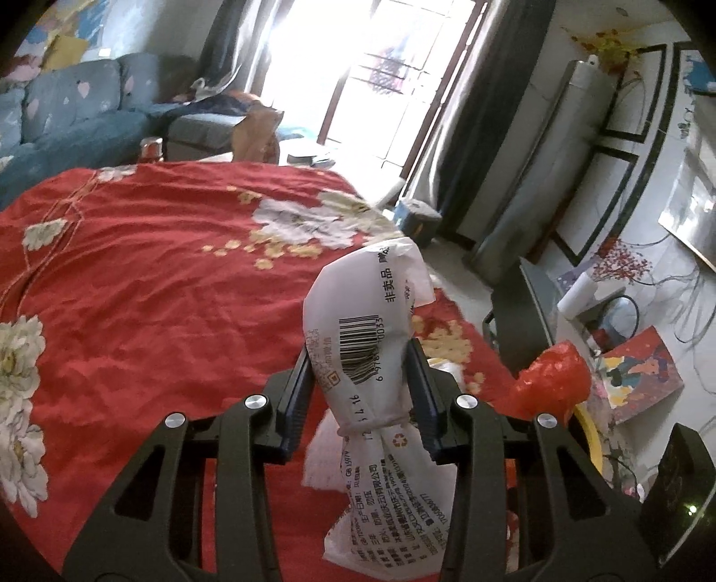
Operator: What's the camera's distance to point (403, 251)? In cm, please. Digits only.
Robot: 11.1
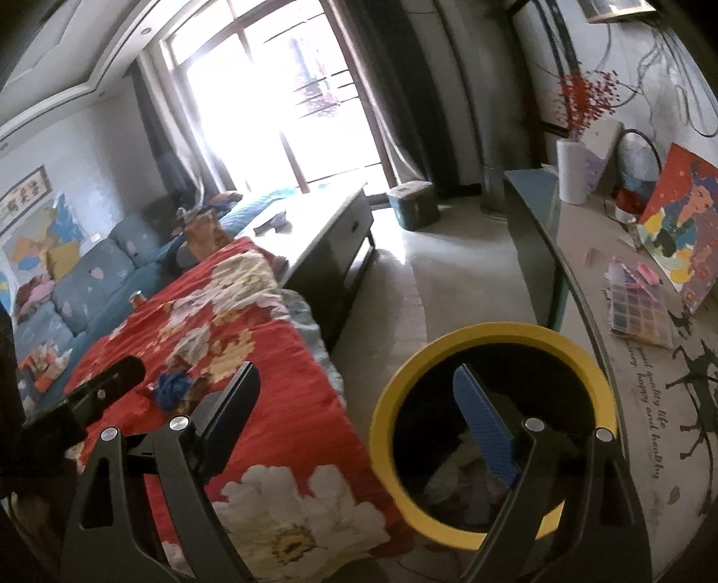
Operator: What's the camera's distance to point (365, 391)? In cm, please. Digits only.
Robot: 91.0
